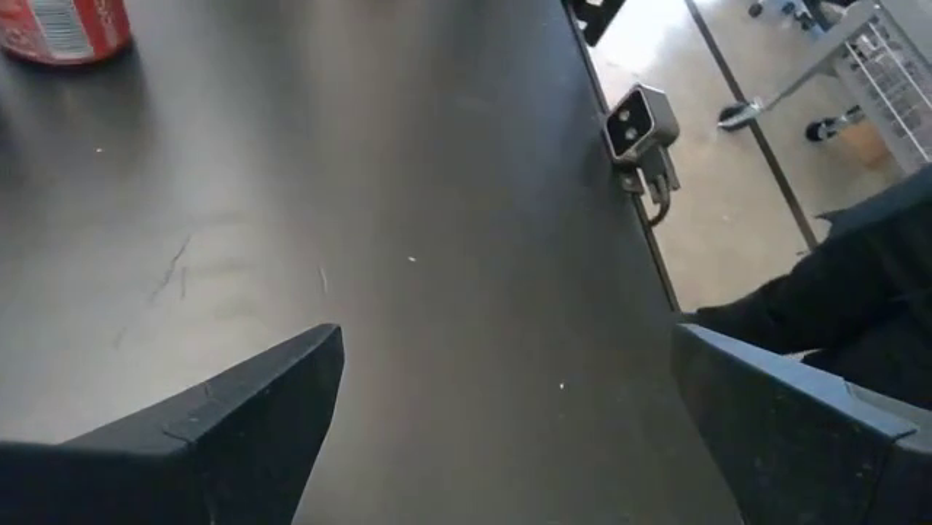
Determine the axial distance between the fingertips and the red can. Answer in a sentence. Answer: The approach-axis offset between the TCP and the red can is 16.6 centimeters.
how far is the red can off the gripper centerline, left or right? Answer in a sentence. Answer: Compared with the fingertips, the red can sits off to the side by 21.8 centimeters to the left.
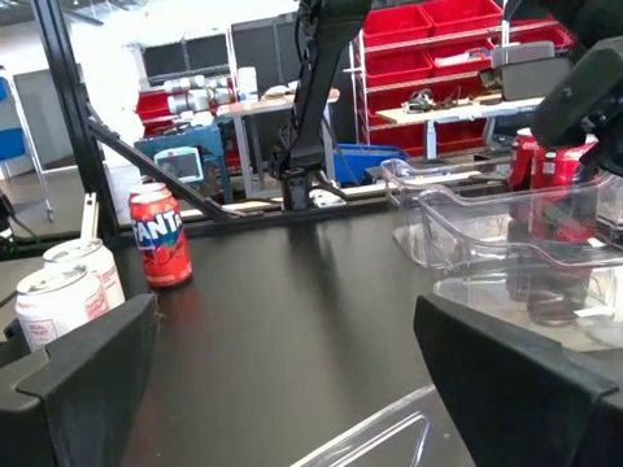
Determine the axial distance between the fingertips and the red can at 156,208. Answer in a sentence. Answer: The approach-axis offset between the TCP and the red can at 156,208 is 41.9 centimeters.
how far is the red can at 156,208 off the gripper centerline, left or right? Answer in a sentence. Answer: Compared with the fingertips, the red can at 156,208 sits off to the side by 13.0 centimeters to the left.
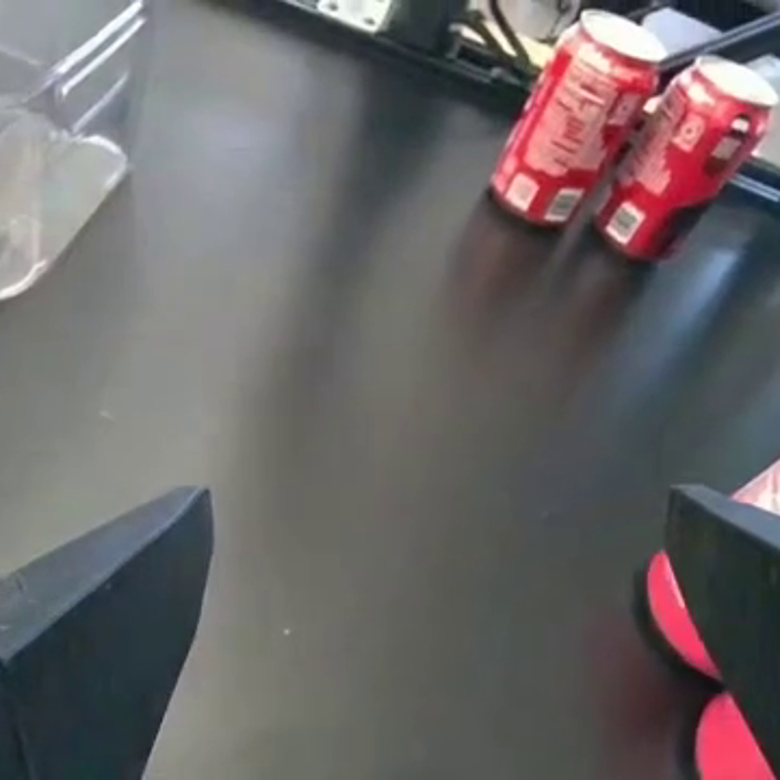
Determine the axial distance between the fingertips and the red Coca-Cola can at 599,83. Answer in a sentence. Answer: The approach-axis offset between the TCP and the red Coca-Cola can at 599,83 is 34.0 centimeters.
how far is the red Coca-Cola can at 599,83 off the gripper centerline, left or right? Answer in a sentence. Answer: Compared with the fingertips, the red Coca-Cola can at 599,83 sits off to the side by 11.3 centimeters to the right.
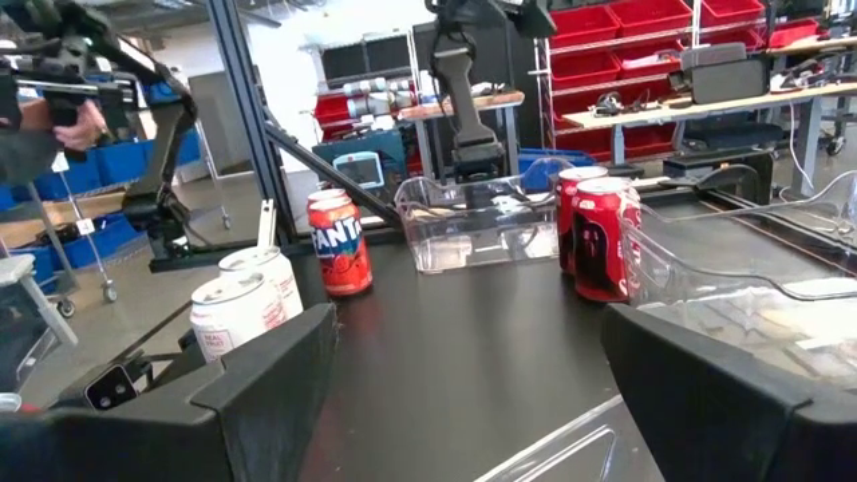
Determine the axial distance between the fingertips and the soda can at 255,260. Answer in a sentence. Answer: The approach-axis offset between the TCP and the soda can at 255,260 is 26.5 centimeters.
how far is the red Coca-Cola can at 572,176 off the gripper centerline, left or right? Answer in a sentence. Answer: Compared with the fingertips, the red Coca-Cola can at 572,176 sits off to the side by 15.2 centimeters to the right.
